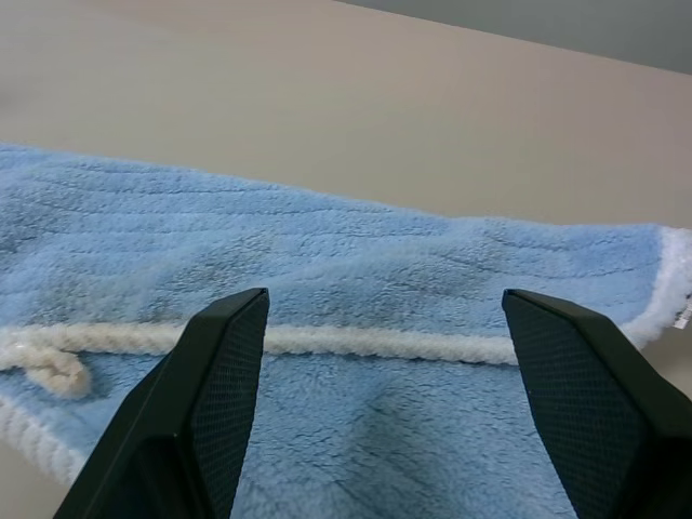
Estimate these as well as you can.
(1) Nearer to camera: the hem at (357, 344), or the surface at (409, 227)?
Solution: The hem at (357, 344)
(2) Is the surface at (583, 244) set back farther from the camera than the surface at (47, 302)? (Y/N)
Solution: Y
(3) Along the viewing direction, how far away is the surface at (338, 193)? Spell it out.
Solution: Twenty-one centimetres
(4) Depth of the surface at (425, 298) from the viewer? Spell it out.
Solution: Sixteen centimetres
